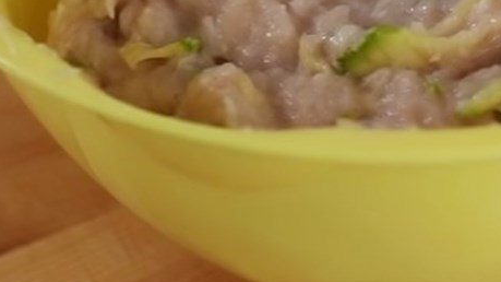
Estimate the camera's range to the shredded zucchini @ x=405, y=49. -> 44.4 centimetres.
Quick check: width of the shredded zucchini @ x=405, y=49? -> 0.9 centimetres.
